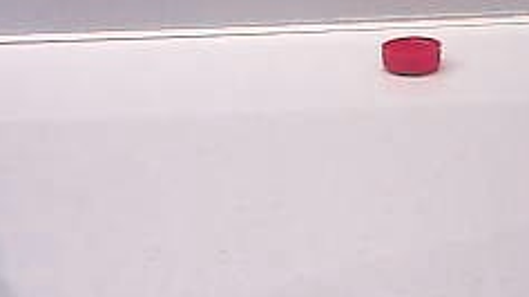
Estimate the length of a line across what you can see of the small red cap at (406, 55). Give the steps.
Physical size ≈ 3.0 cm
Edge pixels: (382, 55), (438, 55)
Apparent size = 438 - 382 = 56 px
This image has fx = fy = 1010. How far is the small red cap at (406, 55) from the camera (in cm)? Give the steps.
Distance = focal length · physical size / apparent size = 1010 · 3.0 / 56 = 54.1 cm
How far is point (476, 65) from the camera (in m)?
0.557
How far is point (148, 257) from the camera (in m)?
0.377
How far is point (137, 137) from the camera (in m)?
0.483
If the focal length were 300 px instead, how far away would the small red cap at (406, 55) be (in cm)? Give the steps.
Distance = focal length · physical size / apparent size = 300 · 3.0 / 56 = 16.1 cm
